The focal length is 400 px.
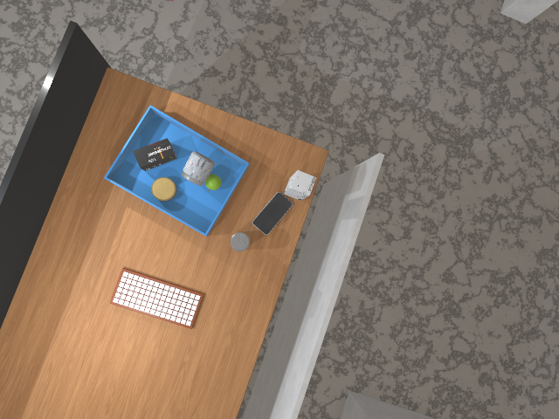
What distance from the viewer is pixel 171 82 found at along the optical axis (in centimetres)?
223.3

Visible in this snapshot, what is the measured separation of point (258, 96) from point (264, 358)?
1.47 meters

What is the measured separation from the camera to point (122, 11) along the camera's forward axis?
2.23m

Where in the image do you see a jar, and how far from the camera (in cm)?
(197, 168), 135.9 cm

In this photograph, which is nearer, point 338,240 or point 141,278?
point 141,278

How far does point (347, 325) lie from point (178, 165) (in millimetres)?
1365

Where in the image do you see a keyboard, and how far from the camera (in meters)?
(156,298), 1.417 meters

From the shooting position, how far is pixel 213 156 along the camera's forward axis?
148.0 cm

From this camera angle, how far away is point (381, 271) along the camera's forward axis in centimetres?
229.5

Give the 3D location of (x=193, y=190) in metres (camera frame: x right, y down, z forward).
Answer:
(-0.317, -0.069, 1.466)

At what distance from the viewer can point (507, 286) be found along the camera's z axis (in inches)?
93.28

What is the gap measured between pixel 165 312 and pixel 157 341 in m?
0.11

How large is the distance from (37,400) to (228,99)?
164.7cm

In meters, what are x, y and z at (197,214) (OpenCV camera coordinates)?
(-0.300, 0.017, 1.462)

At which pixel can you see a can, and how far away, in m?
(163, 188), 1.421 m

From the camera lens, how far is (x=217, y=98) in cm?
225.4

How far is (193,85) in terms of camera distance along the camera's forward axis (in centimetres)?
224.4

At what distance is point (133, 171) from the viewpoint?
56.98 inches
